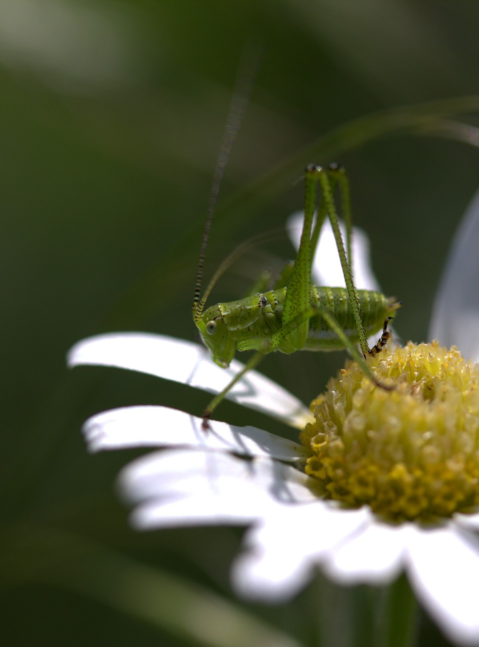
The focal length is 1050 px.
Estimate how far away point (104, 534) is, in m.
0.071
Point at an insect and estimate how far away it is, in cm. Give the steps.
Location: (298, 298)
Edges: (205, 426), (350, 215)
Size in the image = sqrt((350 - 205)^2 + (426 - 215)^2) = 256 px
Physical size ≈ 1.5 cm
Distance = focal length * physical size / size in the image = 1050 * 1.5 / 256 = 6.2 cm
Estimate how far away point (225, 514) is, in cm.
4.6
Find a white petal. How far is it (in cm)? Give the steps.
Location: (189, 371)
Edges: (75, 344), (308, 410)
Size in the image = sqrt((308 - 75)^2 + (410 - 344)^2) = 242 px
Physical size ≈ 1.5 cm
Distance = focal length * physical size / size in the image = 1050 * 1.5 / 242 = 6.5 cm
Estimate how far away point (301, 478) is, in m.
0.054
